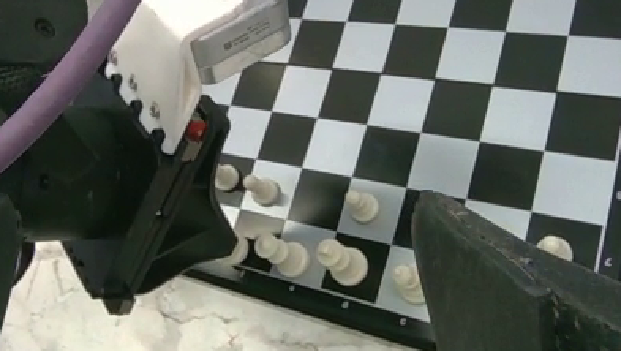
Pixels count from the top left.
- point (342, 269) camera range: 36.1 centimeters
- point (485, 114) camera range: 37.1 centimeters
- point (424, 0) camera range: 40.7 centimeters
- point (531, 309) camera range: 9.5 centimeters
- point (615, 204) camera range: 33.5 centimeters
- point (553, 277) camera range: 10.0 centimeters
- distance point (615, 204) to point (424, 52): 12.8 centimeters
